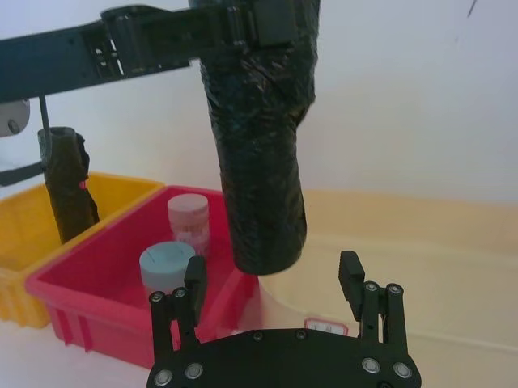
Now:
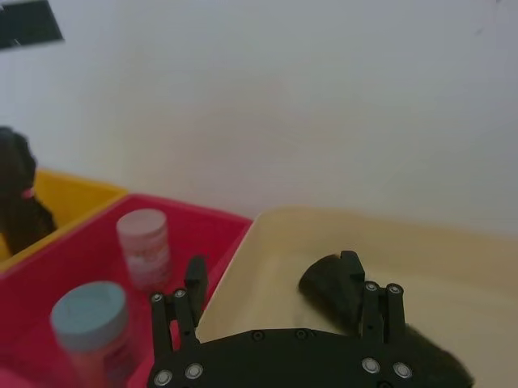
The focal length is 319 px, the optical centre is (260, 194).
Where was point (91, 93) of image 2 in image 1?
[125, 102]
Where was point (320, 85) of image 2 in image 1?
[331, 86]
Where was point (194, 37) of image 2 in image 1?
hidden
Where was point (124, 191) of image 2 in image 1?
[160, 184]
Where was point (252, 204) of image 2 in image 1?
hidden
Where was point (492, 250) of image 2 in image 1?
[481, 216]
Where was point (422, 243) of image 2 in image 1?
[422, 214]
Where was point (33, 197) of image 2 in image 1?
[86, 189]
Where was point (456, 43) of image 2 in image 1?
[439, 48]
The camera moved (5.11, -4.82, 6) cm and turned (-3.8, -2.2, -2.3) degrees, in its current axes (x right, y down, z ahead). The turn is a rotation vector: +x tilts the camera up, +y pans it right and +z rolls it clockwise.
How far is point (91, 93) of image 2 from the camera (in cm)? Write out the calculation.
In image 1: (125, 102)
Lens distortion: small
With the camera's turn undone = (125, 102) rotated by (3.8, 2.2, 2.3) degrees = (141, 75)
Shift in x = 141 - 91 = 50 px
Pixels from centre = 141 - 260 = -119 px
Depth = (focal length · move right - pixels from centre · move ahead) / shift = (319 · 5.11 - (-119) · 6) / 50 = (1630.09 - (-714)) / 50 = 2344.09 / 50 = 46.9 cm
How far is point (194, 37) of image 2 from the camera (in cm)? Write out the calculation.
In image 1: hidden, so can't triangulate
Depth ≈ 37.9 cm
